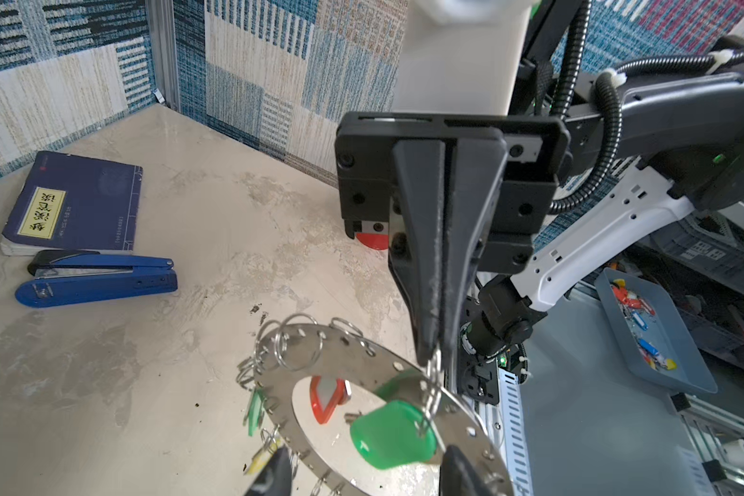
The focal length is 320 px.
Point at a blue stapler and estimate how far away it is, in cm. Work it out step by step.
Position in the image: (77, 277)
Edge pixels: (91, 251), (97, 300)
Size in pixels = √((97 − 91)² + (300 − 251)²) = 49 px
Actual size ≈ 6.0 cm
Depth = focal length × actual size ÷ size in pixels = 320 × 6.0 ÷ 49 = 39.2 cm
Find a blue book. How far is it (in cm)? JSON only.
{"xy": [77, 205], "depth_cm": 46.0}
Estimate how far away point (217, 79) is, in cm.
69.9
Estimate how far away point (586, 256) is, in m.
0.40
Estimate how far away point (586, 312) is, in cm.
75.1
